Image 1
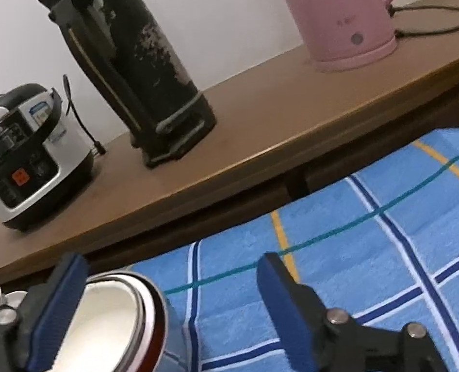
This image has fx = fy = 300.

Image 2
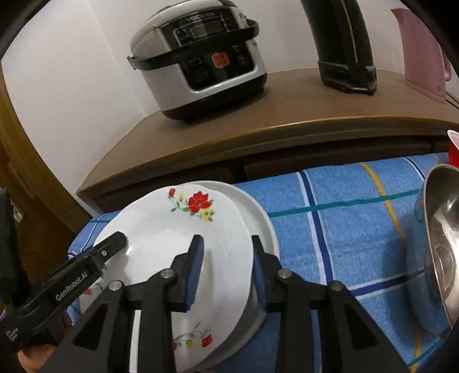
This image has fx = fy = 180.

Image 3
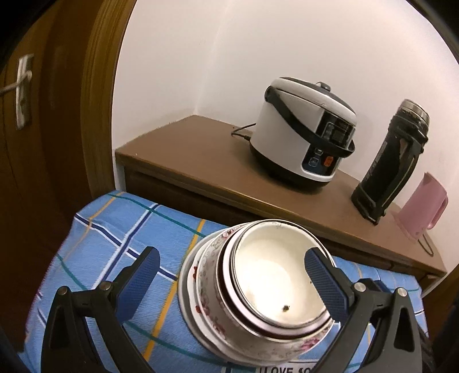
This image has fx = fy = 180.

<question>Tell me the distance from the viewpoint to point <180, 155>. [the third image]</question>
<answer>31.8 cm</answer>
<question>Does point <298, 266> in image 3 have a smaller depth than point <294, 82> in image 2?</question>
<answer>Yes</answer>
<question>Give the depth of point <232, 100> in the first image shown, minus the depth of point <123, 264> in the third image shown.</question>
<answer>29.4 cm</answer>
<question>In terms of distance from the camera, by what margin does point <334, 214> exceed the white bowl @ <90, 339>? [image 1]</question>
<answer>5.6 cm</answer>
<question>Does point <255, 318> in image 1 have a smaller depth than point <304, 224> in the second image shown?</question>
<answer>No</answer>
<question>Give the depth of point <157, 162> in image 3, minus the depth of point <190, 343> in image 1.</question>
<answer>9.3 cm</answer>
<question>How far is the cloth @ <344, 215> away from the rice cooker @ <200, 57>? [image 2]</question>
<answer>24.2 cm</answer>
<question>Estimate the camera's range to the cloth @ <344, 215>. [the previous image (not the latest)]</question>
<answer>11.9 cm</answer>
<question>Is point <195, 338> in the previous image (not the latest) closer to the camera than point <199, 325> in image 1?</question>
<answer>Yes</answer>
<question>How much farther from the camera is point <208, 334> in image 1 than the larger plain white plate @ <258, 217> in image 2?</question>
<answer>4.4 cm</answer>
